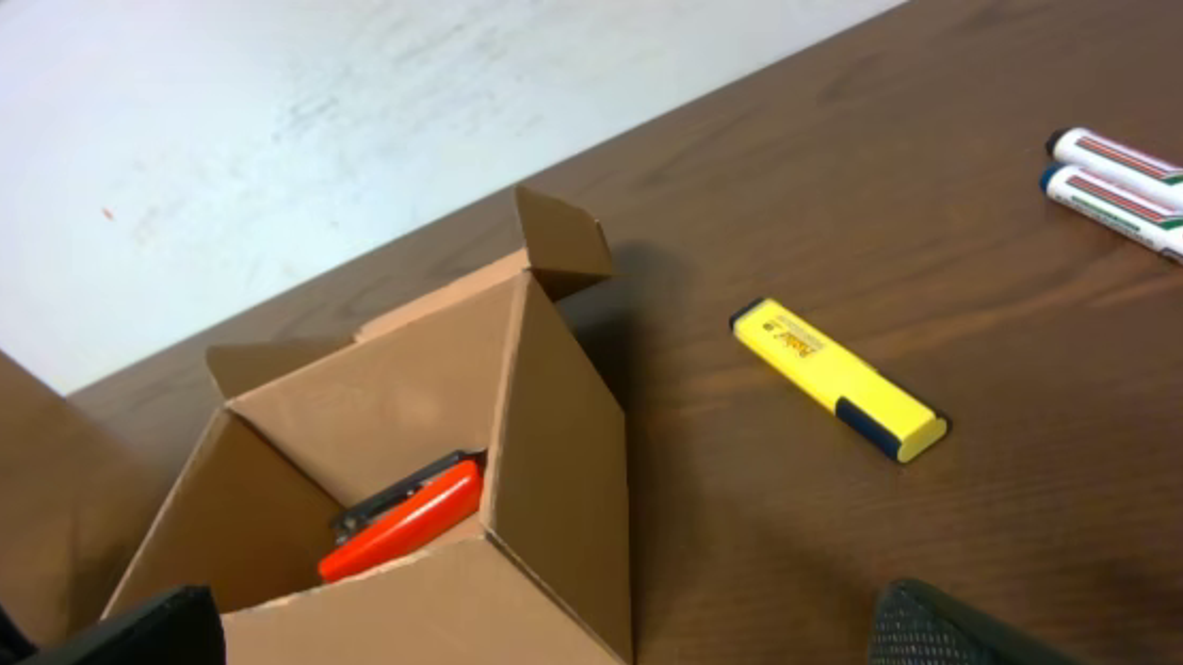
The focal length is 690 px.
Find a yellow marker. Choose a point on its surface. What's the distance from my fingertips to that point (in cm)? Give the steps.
Where the fingertips would meet: at (535, 635), depth: about 9.5 cm
Yellow marker: at (896, 423), depth: about 24.9 cm
Forward = object depth - fingertip depth = 24.9 - 9.5 = 15.4 cm
Right of the fingertips: about 13.0 cm
Down from the fingertips: about -2.0 cm
Straight-line distance = sqrt(forward^2 + right^2 + down^2) = sqrt(15.4^2 + 13.0^2 + (-2.0)^2) = 20.3 cm
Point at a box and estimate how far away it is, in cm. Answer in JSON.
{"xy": [489, 617], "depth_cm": 23.1}
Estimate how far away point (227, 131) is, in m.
0.64
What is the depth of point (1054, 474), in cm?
22.5
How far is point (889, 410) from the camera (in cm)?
25.5
